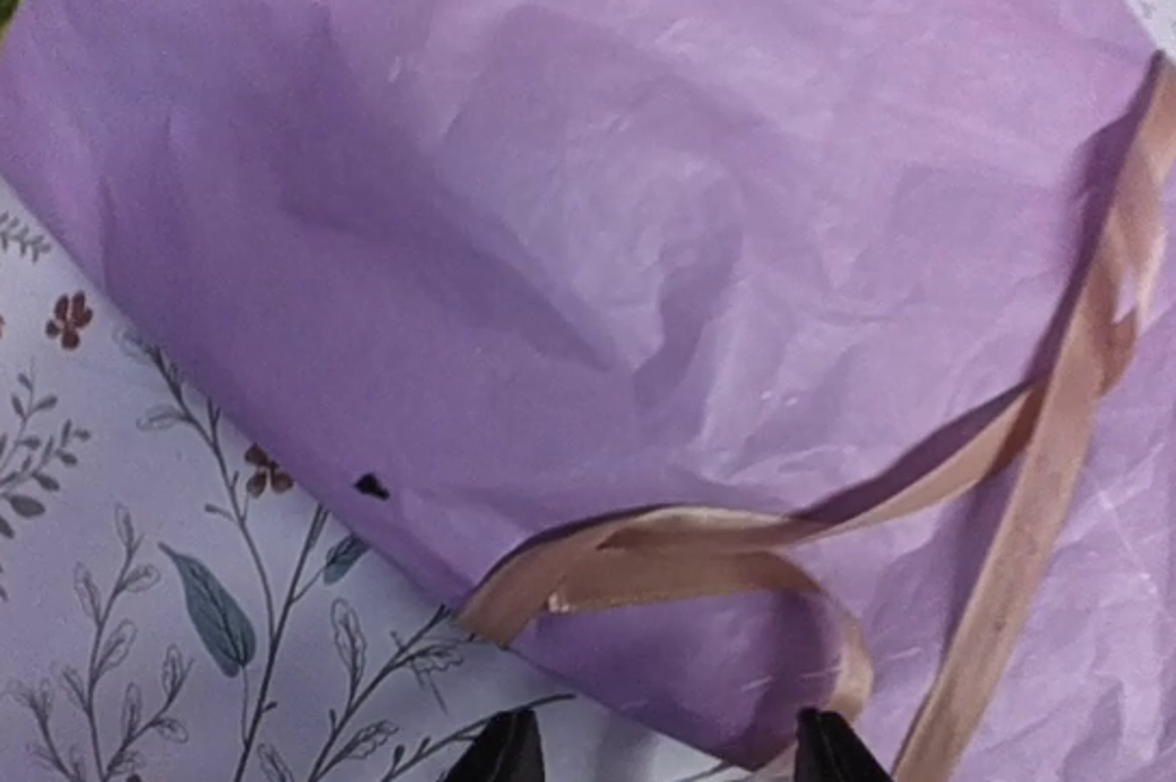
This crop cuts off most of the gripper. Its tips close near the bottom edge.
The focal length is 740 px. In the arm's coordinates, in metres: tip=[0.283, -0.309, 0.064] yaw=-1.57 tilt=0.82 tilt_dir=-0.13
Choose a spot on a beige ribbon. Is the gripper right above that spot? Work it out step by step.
Beige ribbon: pixel (688, 549)
Spot straight below the gripper: (647, 724)
Offset right in the image ≈ 0.005 m
Offset up in the image ≈ 0.031 m
Image right, in the arm's axes = (cos(yaw), sin(yaw)) = (cos(-1.57), sin(-1.57)) = (0.001, -1.000)
Image up, in the arm's axes = (-sin(yaw), cos(yaw)) = (1.000, 0.001)
Move = offset right · image right + offset up · image up = 0.005 · (0.001, -1.000) + 0.031 · (1.000, 0.001) = (0.031, -0.005) m
Goal = tip + move = (0.283, -0.309) + (0.031, -0.005) = (0.314, -0.314) m
Distance to move = √(0.031² + (-0.005)²) = 0.031 m
Lined up (within 0.02 m)? 0.031 ≥ 0.02, so no
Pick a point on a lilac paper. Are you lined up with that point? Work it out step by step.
Lilac paper: pixel (550, 197)
Spot straight below the gripper: (647, 724)
Offset right in the image ≈ -0.020 m
Offset up in the image ≈ 0.084 m
Image right, in the arm's axes = (cos(yaw), sin(yaw)) = (cos(-1.57), sin(-1.57)) = (0.001, -1.000)
Image up, in the arm's axes = (-sin(yaw), cos(yaw)) = (1.000, 0.001)
Move = offset right · image right + offset up · image up = -0.020 · (0.001, -1.000) + 0.084 · (1.000, 0.001) = (0.084, 0.020) m
Goal = tip + move = (0.283, -0.309) + (0.084, 0.020) = (0.367, -0.289) m
Distance to move = √(0.084² + 0.020²) = 0.086 m
Lined up (within 0.02 m)? 0.086 ≥ 0.02, so no
